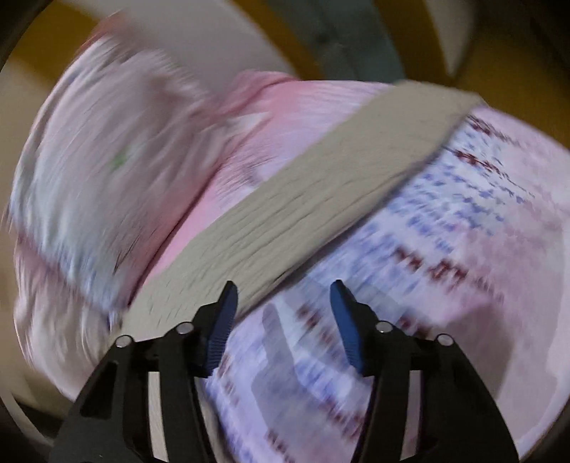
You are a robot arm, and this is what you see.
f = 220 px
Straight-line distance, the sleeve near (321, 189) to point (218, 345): 13 cm.
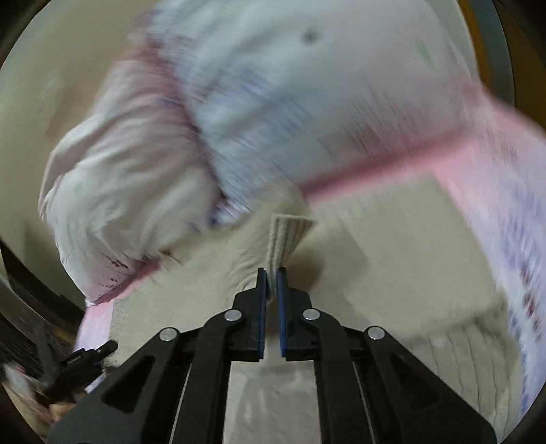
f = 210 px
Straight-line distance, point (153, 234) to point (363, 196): 29 cm.
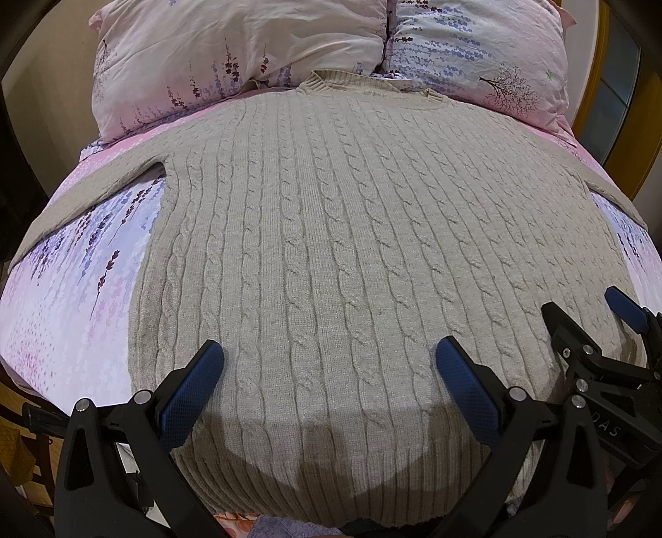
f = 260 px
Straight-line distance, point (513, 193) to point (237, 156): 25 cm.
